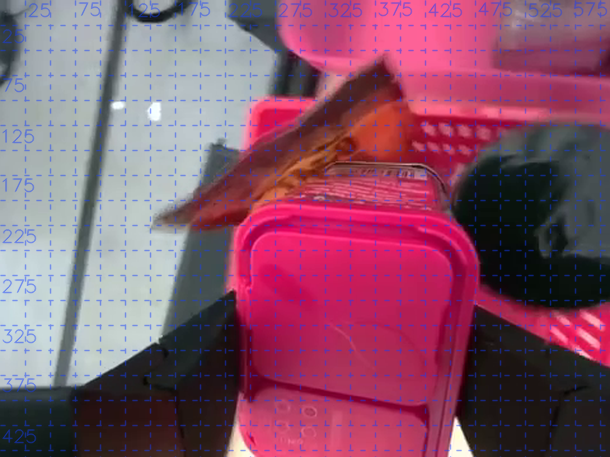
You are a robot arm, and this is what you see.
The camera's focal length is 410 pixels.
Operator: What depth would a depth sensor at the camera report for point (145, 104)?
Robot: 1357 mm.
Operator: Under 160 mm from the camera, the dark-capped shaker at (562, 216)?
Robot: Yes.
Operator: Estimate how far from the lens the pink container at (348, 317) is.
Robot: 80 mm.
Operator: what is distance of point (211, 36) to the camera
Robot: 1246 mm.
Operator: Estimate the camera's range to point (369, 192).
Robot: 90 mm.
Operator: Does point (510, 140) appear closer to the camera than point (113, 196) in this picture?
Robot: Yes.
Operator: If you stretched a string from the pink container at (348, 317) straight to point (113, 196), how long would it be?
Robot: 1521 mm.
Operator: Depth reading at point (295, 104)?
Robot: 169 mm.
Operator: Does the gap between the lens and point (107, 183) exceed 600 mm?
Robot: Yes.
